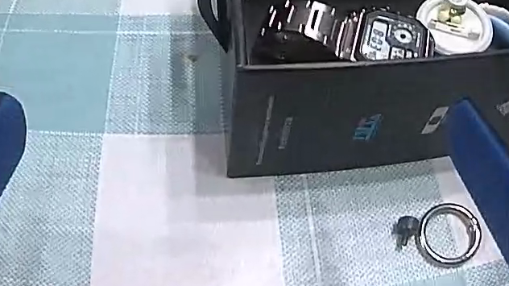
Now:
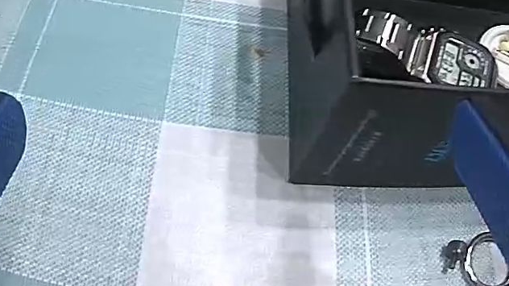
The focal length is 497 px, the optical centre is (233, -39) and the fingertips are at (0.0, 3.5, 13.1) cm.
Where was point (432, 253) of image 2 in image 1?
[383, 232]
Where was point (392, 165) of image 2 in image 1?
[321, 149]
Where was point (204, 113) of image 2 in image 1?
[142, 121]
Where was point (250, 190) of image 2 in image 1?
[190, 189]
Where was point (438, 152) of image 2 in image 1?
[364, 130]
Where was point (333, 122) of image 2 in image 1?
[238, 113]
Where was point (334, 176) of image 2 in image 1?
[266, 165]
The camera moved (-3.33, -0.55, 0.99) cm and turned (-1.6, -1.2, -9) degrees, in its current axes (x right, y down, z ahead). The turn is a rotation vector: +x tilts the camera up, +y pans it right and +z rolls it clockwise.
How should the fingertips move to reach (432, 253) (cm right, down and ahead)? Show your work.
Match in image 1: (383, 232)
Lens distortion: too large to triangulate
Depth by eye ≈ 16.1 cm
Right of the camera ≈ 7.9 cm
Down from the camera ≈ 11.6 cm
From the fingertips = (right, down, depth) - fingertips = (7.9, 11.6, 16.1) - (0.0, 3.5, 13.1) = (7.9, 8.1, 3.0) cm
Between the fingers? no
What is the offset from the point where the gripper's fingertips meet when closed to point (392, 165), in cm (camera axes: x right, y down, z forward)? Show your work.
Match in image 1: (321, 149)
Lens distortion: too large to triangulate
Depth by eye ≈ 16.7 cm
Right of the camera ≈ 5.9 cm
Down from the camera ≈ 7.6 cm
From the fingertips = (right, down, depth) - fingertips = (5.9, 7.6, 16.7) - (0.0, 3.5, 13.1) = (5.9, 4.1, 3.6) cm
Between the fingers? no
